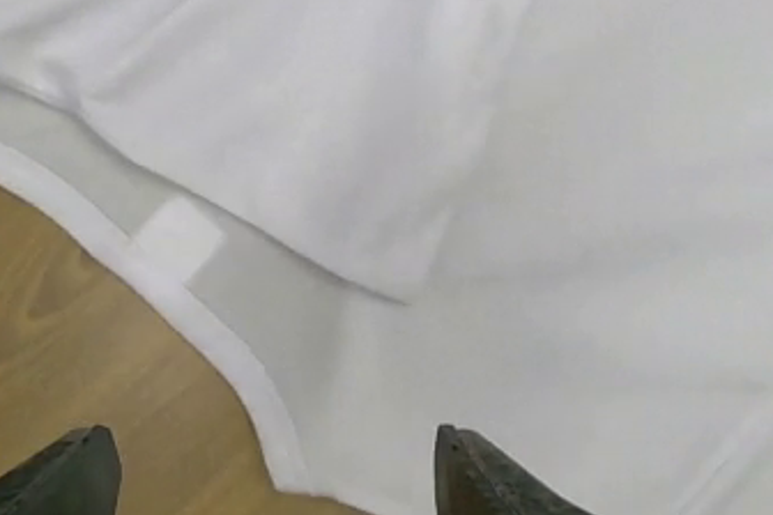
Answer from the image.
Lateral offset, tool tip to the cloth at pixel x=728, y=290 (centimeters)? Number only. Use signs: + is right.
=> +15.5
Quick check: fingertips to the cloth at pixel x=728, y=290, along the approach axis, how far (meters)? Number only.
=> 0.133
